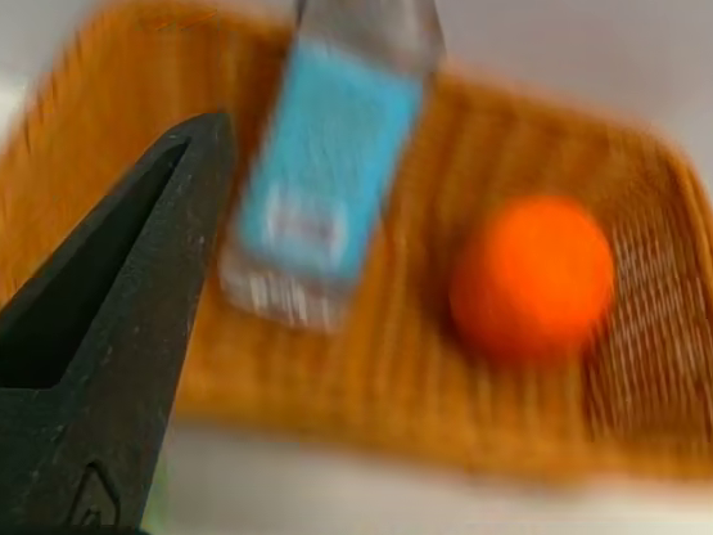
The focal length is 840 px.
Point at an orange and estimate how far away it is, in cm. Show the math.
Position in the image: (535, 265)
Endpoints: (531, 196), (531, 362)
Span in the image = 362 - 196 = 166 px
True span: about 7.4 cm
Distance from the camera = focal length * true span / span in the image = 840 * 7.4 / 166 = 37.4 cm
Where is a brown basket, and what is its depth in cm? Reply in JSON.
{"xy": [644, 413], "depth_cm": 37.4}
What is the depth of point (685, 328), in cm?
37.6
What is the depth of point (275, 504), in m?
0.338
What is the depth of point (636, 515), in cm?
38.8
